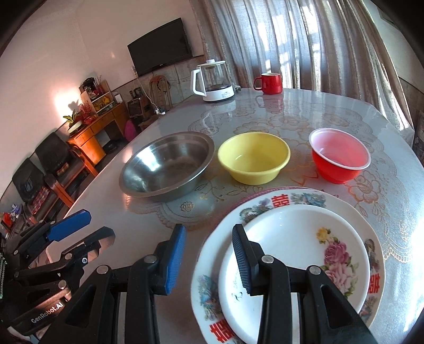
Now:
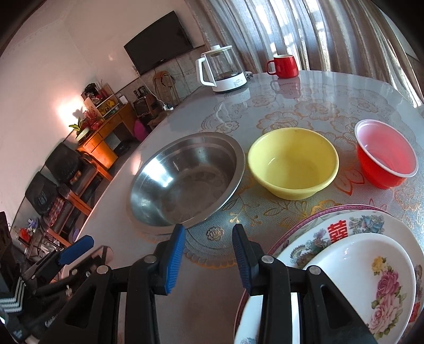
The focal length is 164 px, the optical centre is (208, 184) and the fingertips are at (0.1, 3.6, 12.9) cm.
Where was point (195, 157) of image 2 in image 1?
[178, 151]
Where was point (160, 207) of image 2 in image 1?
[146, 186]
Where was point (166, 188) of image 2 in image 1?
[153, 172]
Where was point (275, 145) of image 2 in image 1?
[242, 145]
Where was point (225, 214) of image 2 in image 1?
[197, 193]
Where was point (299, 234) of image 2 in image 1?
[248, 201]
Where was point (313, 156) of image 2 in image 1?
[271, 154]
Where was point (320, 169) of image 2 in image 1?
[276, 162]
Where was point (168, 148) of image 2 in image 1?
[158, 141]
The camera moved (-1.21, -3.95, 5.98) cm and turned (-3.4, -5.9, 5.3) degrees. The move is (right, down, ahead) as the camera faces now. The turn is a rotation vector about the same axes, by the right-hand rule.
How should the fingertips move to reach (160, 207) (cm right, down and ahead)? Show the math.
Same point in image 1: (146, 186)
Lens distortion: small
With the camera's turn undone = (146, 186) rotated by (3.4, 5.9, -5.3) degrees = (165, 181)
Disparity in y = 181 - 207 = -26 px
Pixels from centre = 181 - 184 = -3 px
Depth = (focal length × move down - pixels from centre × move ahead) / disparity = (164 × (-3.95) - (-3) × 5.98) / (-26) = (-647.8 - (-17.94)) / (-26) = -629.86 / (-26) = 24.2 cm
Right of the camera ≈ -7.4 cm
Down from the camera ≈ 3.5 cm
Offset = (right, down, depth) - fingertips = (-7.4, 3.5, 24.2) - (0.1, 3.6, 12.9) = (-7.5, -0.1, 11.3) cm
Would the fingertips close on that exact spot? no
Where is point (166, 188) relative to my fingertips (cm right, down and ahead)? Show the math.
Same point in image 1: (153, 172)
Lens distortion: small
With the camera's turn undone = (153, 172) rotated by (3.4, 5.9, -5.3) degrees = (170, 167)
Disparity in y = 167 - 188 = -21 px
Pixels from centre = 167 - 184 = -17 px
Depth = (focal length × move down - pixels from centre × move ahead) / disparity = (164 × (-3.95) - (-17) × 5.98) / (-21) = (-647.8 - (-101.66)) / (-21) = -546.14 / (-21) = 26.0 cm
Right of the camera ≈ -6.9 cm
Down from the camera ≈ 0.7 cm
Offset = (right, down, depth) - fingertips = (-6.9, 0.7, 26.0) - (0.1, 3.6, 12.9) = (-7.0, -2.9, 13.1) cm
Would the fingertips close on that exact spot? no
